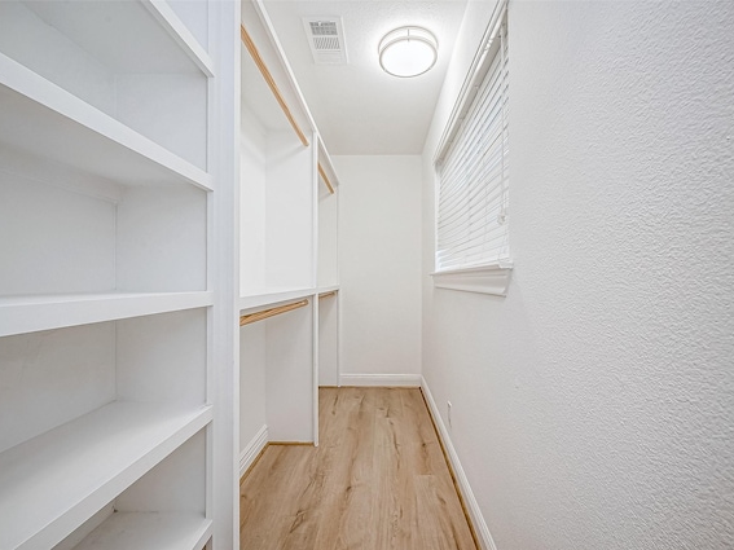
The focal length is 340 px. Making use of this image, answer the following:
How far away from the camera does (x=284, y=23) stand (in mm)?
1705

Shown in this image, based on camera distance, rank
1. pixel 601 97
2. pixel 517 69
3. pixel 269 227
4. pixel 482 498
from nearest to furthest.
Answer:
pixel 601 97 < pixel 517 69 < pixel 482 498 < pixel 269 227

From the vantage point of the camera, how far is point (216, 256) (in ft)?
2.99

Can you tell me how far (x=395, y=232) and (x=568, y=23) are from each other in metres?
2.70

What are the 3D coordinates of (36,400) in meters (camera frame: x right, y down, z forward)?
(-0.66, 0.25, 0.71)

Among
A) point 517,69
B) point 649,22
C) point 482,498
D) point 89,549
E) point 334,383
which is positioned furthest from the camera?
point 334,383

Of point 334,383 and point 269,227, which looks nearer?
point 269,227

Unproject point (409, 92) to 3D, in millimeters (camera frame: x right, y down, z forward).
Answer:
(296, -1249, 2330)

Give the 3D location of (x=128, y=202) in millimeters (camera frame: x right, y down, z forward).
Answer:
(-600, -183, 887)

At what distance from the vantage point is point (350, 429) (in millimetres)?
2342

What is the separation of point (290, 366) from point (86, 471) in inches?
60.3

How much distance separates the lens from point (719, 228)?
37cm

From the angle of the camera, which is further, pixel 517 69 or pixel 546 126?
pixel 517 69

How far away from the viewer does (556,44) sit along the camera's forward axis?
2.42 feet

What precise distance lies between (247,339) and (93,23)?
1.46 metres

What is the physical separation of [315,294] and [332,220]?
4.61ft

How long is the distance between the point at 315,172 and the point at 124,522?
5.64 ft

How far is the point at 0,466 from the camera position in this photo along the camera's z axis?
0.61 meters

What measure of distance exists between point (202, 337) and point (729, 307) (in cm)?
98

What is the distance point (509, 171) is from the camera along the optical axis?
1.06 meters

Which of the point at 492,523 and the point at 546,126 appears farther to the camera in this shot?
the point at 492,523

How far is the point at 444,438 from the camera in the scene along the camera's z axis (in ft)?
6.64

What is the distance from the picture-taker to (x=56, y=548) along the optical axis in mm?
766
